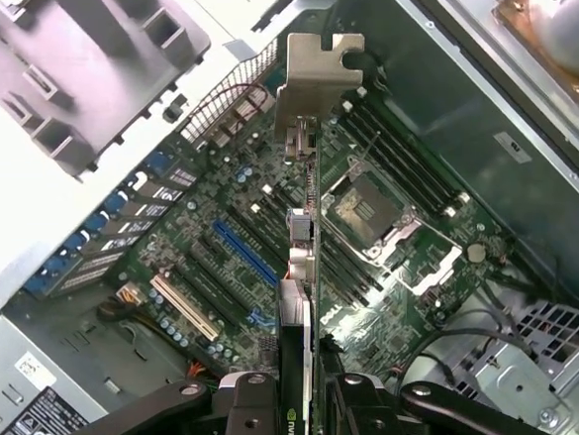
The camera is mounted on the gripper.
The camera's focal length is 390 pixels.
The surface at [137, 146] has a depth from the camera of 0.244m.
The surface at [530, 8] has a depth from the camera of 0.431m.
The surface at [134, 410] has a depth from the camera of 0.086m.
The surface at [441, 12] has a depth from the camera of 0.254m.
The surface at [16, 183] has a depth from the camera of 0.400m.
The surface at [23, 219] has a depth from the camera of 0.400m.
